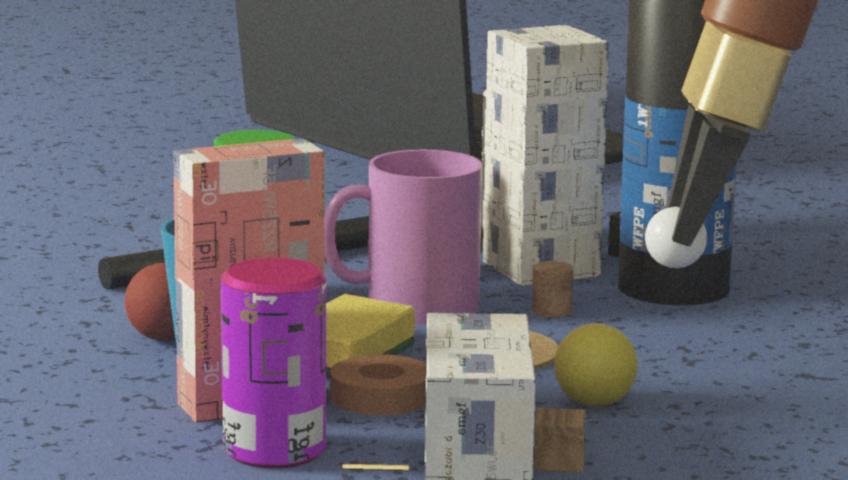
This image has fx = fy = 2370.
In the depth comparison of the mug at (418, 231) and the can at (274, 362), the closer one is the can.
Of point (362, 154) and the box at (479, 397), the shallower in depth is the box at (479, 397).
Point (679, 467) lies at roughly 151 cm from the camera.
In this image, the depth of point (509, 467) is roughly 145 cm.
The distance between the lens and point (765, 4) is 149 cm.
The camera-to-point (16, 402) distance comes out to 161 cm.
